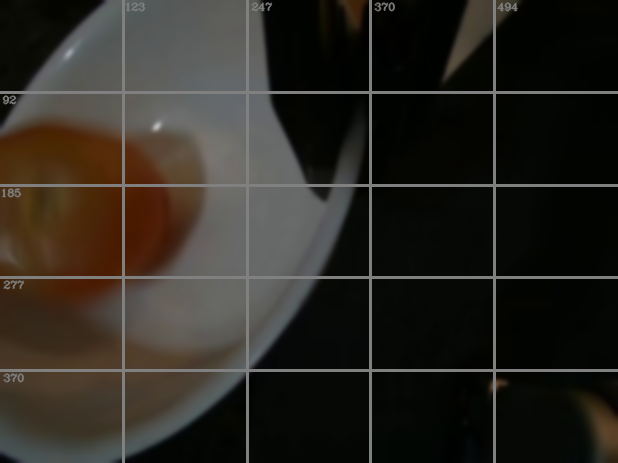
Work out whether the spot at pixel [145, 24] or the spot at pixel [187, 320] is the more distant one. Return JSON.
{"answer": "spot at pixel [145, 24]"}
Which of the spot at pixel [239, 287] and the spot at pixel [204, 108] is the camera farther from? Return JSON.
{"answer": "spot at pixel [204, 108]"}
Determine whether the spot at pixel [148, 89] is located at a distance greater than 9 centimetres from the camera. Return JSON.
{"answer": true}
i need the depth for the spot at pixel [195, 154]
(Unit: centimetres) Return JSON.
{"answer_cm": 15.3}
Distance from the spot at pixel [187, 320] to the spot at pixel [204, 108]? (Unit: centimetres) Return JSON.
{"answer_cm": 8.3}
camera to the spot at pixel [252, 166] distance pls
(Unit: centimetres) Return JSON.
{"answer_cm": 13.7}
